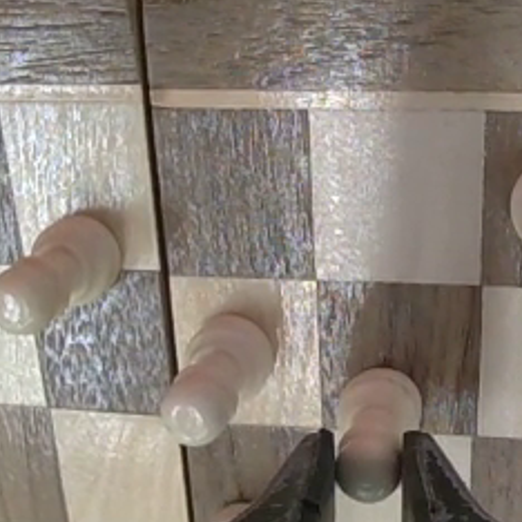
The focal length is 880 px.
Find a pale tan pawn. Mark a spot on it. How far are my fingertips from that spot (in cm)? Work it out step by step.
Where the fingertips would meet: pixel (370, 452), depth ≈ 14.9 cm
Pale tan pawn: pixel (68, 271), depth ≈ 14.8 cm
Forward = object depth - fingertip depth = 14.8 - 14.9 = -0.1 cm
Right of the fingertips ≈ -5.1 cm
Down from the fingertips ≈ -3.1 cm
Distance = √(forward² + right² + down²) = √((-0.1)² + (-5.1)² + (-3.1)²) = 6.0 cm
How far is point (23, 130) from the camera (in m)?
0.156
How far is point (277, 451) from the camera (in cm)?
17.6
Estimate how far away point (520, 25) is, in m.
0.139
